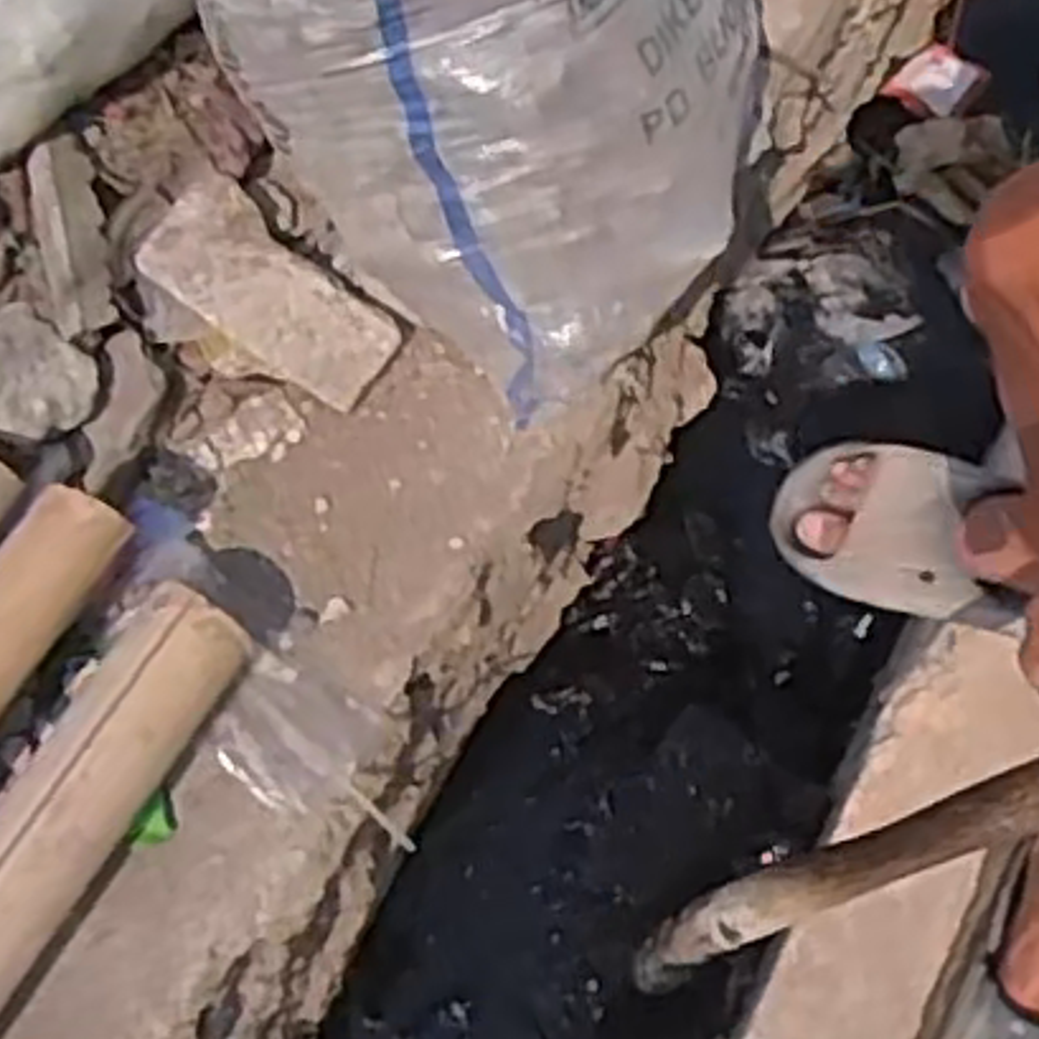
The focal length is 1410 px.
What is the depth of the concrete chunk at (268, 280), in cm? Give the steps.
Edge pixels: (165, 209), (371, 386)
Physical size ≈ 20.4 cm
Size in the image = sqrt((371 - 165)^2 + (386 - 209)^2) = 272 px
Distance from the camera = focal length * physical size / size in the image = 1410 * 20.4 / 272 = 105.7 cm
